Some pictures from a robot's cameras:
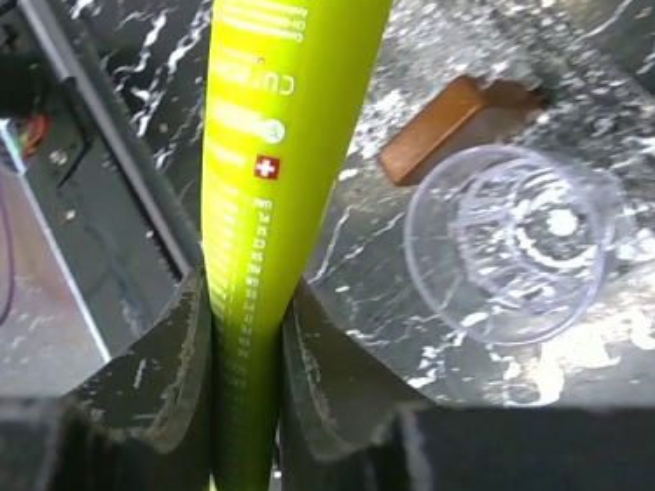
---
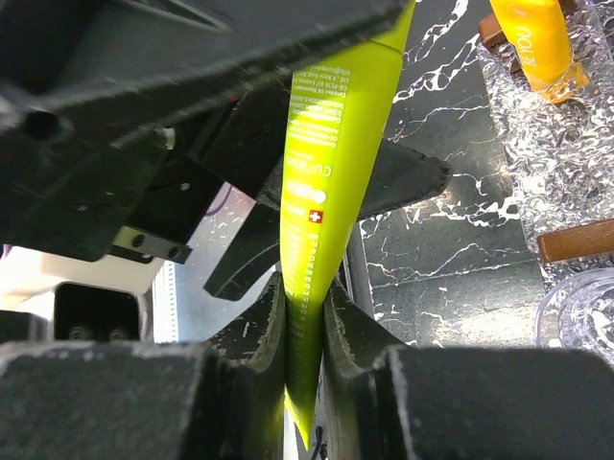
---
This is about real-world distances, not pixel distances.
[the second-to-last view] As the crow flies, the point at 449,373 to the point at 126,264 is 29.8 cm.
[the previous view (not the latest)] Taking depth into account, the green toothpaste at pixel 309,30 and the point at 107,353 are 56.5 cm apart.
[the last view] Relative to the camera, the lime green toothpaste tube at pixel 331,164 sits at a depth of 9.8 cm.
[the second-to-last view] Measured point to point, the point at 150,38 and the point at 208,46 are 6.7 cm apart.
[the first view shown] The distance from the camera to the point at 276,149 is 10.2 cm.
